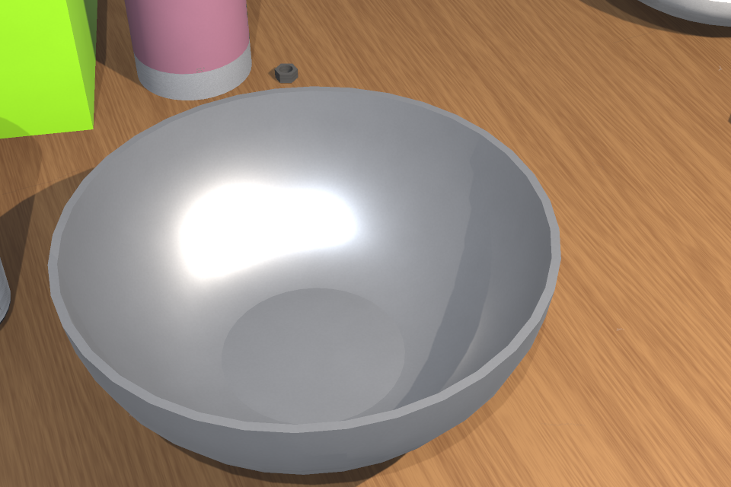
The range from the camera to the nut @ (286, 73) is 55.8 cm.
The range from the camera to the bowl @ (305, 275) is 45.4 cm.
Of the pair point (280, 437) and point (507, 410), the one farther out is point (507, 410).
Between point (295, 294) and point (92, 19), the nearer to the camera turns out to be point (295, 294).
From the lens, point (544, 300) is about 36.1 cm away.
